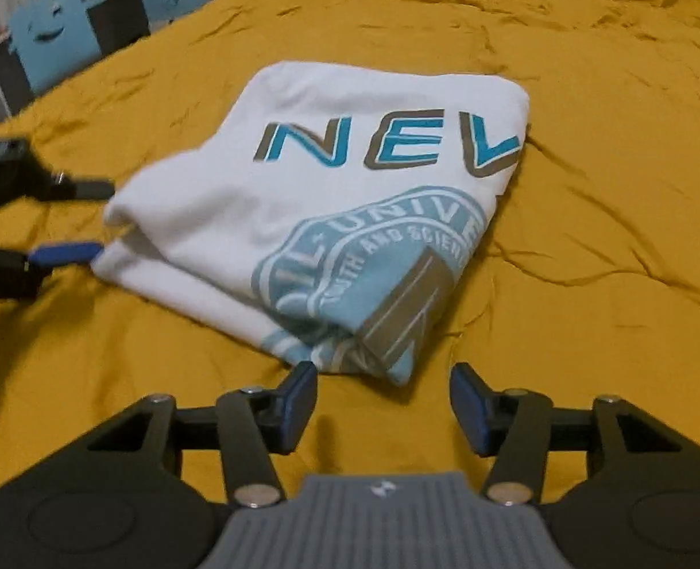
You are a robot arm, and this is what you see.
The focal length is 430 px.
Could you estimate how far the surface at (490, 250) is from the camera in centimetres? 24.7cm
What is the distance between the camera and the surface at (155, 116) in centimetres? 46.4cm
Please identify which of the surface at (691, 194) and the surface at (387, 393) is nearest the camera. the surface at (387, 393)
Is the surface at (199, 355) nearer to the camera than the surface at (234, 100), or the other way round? the surface at (199, 355)
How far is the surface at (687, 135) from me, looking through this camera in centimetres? 30.9cm
